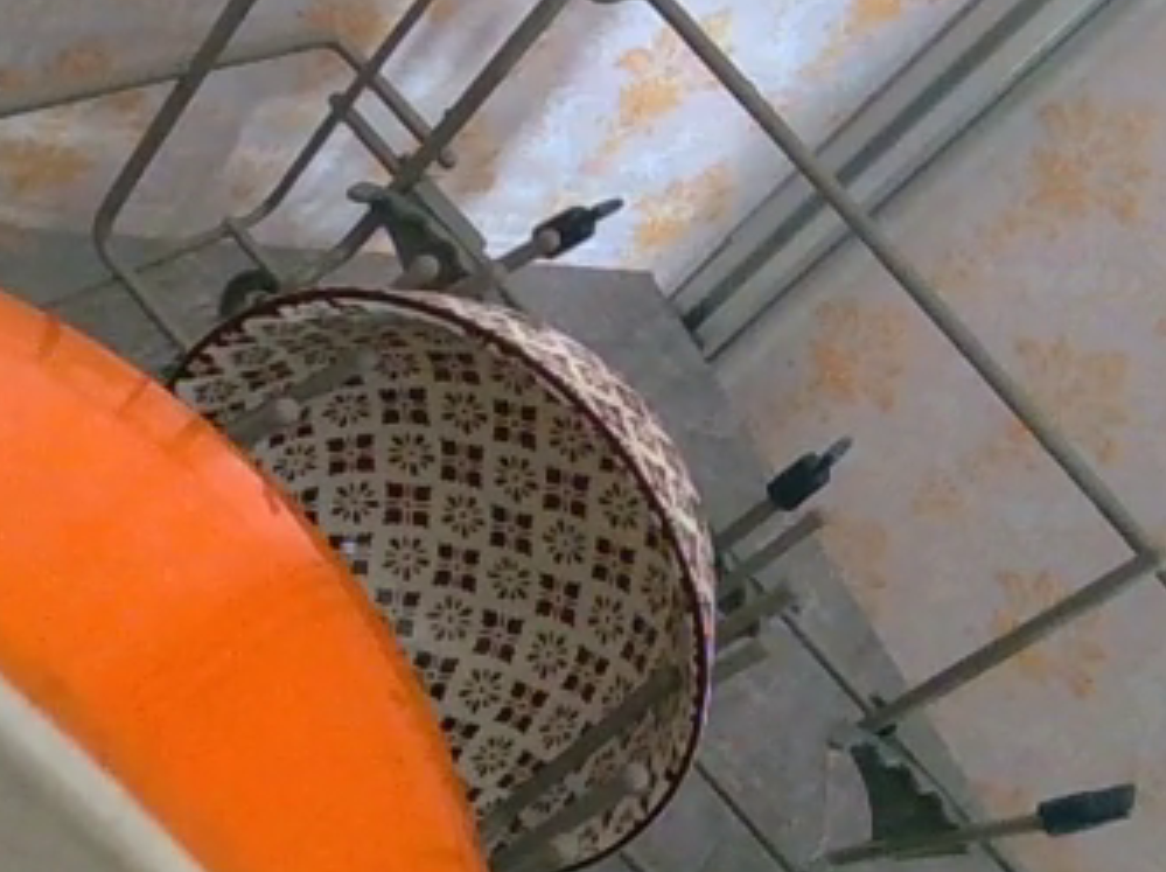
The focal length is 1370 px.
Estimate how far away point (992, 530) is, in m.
0.571
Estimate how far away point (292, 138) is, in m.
0.410
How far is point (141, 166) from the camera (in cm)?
36.1
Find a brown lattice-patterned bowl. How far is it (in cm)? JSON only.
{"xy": [498, 488], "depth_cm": 29.2}
